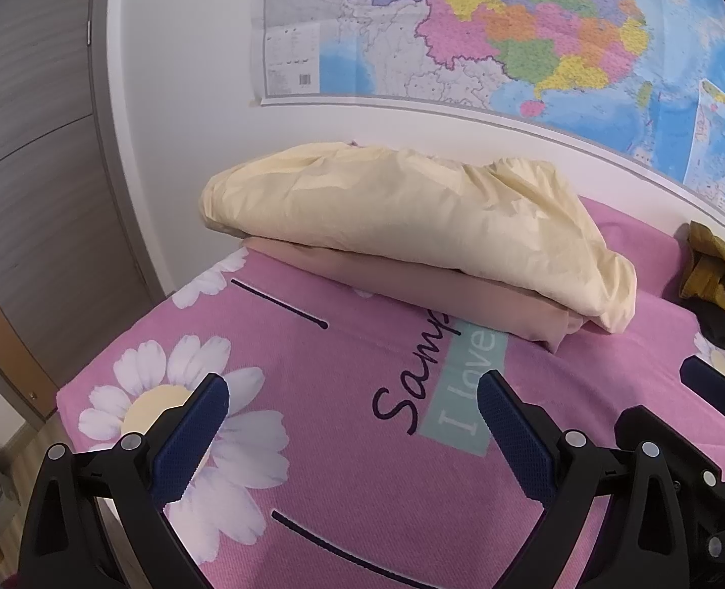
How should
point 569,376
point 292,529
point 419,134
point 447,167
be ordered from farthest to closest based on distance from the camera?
point 419,134, point 447,167, point 569,376, point 292,529

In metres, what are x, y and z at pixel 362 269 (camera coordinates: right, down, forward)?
(0.000, -0.022, 0.272)

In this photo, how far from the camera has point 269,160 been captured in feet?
1.249

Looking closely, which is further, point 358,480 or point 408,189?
point 408,189

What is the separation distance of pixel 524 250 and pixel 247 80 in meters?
0.623

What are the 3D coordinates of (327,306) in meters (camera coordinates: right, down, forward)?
(-0.030, 0.010, 0.267)

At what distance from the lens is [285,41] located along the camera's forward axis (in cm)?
43.5

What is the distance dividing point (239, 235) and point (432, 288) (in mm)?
239

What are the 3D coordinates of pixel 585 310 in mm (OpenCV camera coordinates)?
(186, 14, 213)

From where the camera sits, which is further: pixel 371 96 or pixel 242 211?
pixel 371 96

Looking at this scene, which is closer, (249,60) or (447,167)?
(447,167)

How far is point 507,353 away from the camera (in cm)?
22.8

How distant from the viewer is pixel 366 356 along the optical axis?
0.747 feet

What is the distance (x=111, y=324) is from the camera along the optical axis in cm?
86.6

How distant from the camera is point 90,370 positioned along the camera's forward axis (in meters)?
0.188

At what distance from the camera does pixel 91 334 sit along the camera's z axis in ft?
2.504

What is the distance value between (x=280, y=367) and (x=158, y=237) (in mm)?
1119

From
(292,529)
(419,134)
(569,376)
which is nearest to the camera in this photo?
(292,529)

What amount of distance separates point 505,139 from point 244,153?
54.7 centimetres

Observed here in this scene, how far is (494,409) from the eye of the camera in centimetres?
9.6

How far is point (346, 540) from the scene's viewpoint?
129 millimetres

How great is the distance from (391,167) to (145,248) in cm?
108.9

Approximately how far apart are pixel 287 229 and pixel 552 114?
385 millimetres
